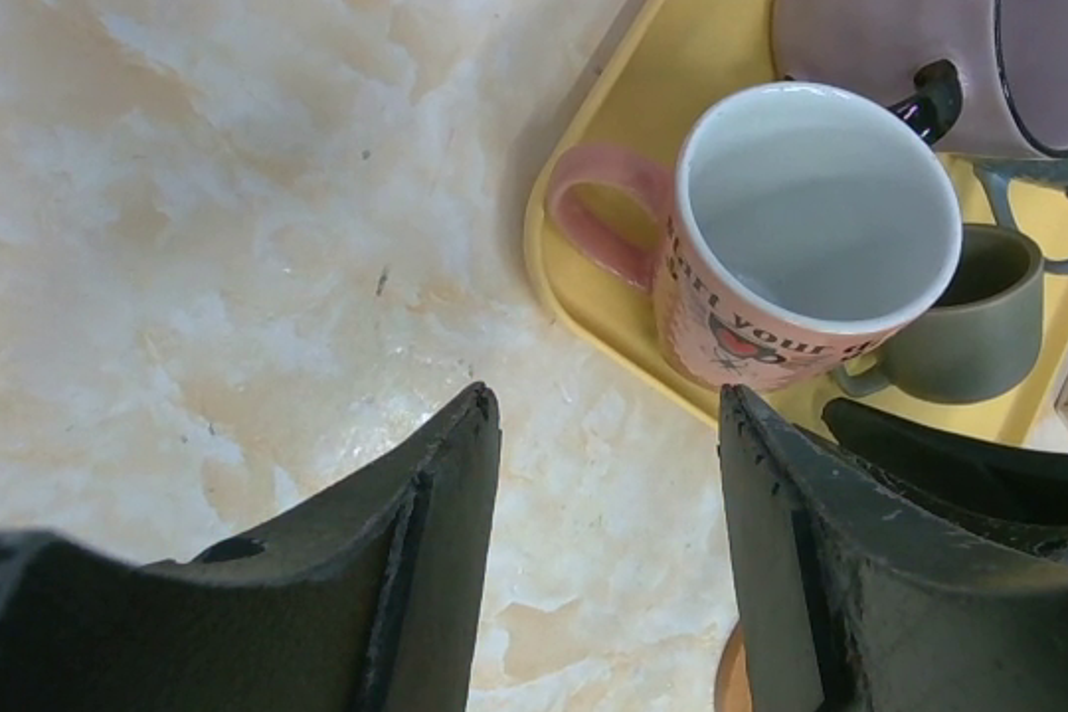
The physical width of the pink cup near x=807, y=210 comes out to 3.7 inches.
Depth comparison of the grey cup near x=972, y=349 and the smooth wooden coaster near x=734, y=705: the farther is the smooth wooden coaster.
